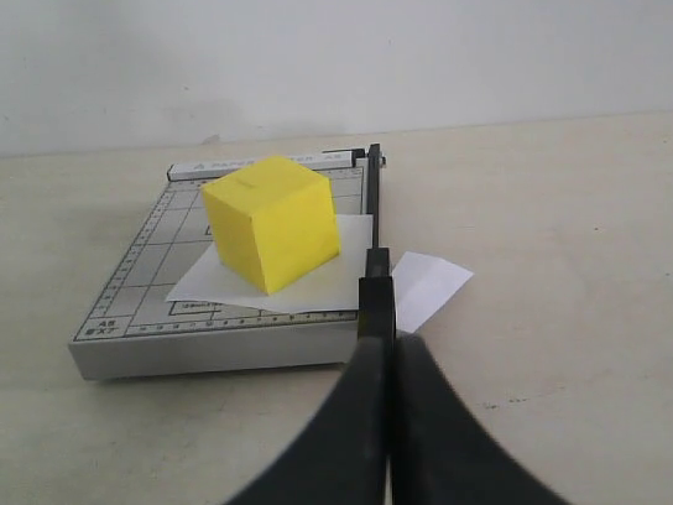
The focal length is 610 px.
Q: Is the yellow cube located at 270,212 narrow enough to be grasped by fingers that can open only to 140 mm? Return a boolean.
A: True
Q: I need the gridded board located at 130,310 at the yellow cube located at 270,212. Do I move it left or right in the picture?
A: Right.
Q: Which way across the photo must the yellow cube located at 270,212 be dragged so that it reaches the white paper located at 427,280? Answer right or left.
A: Right.
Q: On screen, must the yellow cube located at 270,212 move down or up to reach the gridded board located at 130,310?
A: Down.
